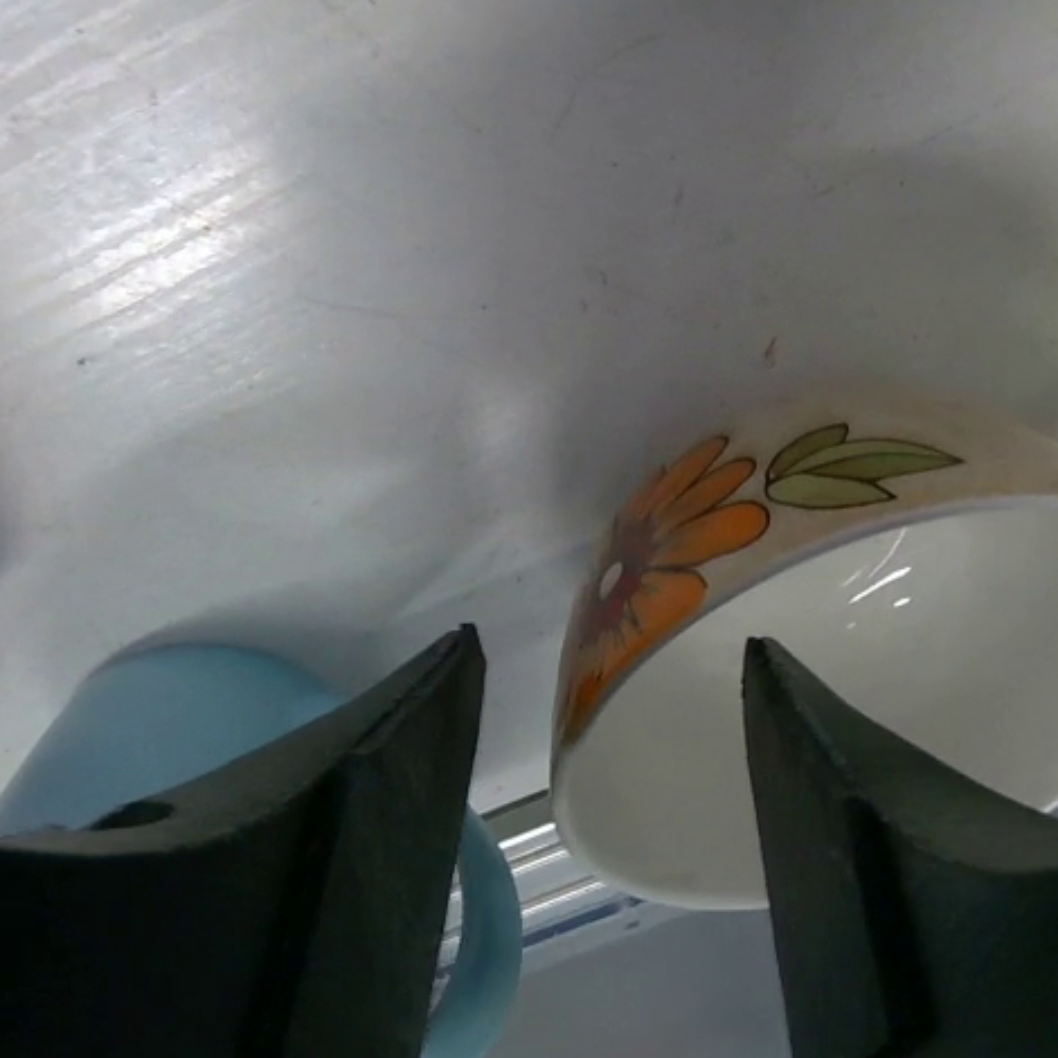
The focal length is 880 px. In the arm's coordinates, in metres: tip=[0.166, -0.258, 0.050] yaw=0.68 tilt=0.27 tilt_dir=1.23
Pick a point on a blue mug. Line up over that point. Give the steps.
Blue mug: pixel (165, 714)
Going straight down, the gripper lands at: (568, 490)
Error right in the picture ~ -0.085 m
Error up in the picture ~ -0.028 m
Picture right, in the arm's axes = (cos(yaw), sin(yaw)) = (cos(0.68), sin(0.68)) = (0.778, 0.629)
Picture up, in the arm's axes = (-sin(yaw), cos(yaw)) = (-0.629, 0.778)
Move = error right * picture right + error up * picture up = -0.085 * (0.778, 0.629) + (-0.028) * (-0.629, 0.778) = (-0.049, -0.075) m
Target = tip + move = (0.166, -0.258) + (-0.049, -0.075) = (0.117, -0.333) m
Length of the move = sqrt((-0.049)**2 + (-0.075)**2) = 0.090 m
Lined up to begin with (within 0.02 m)? 0.090 >= 0.02, so no
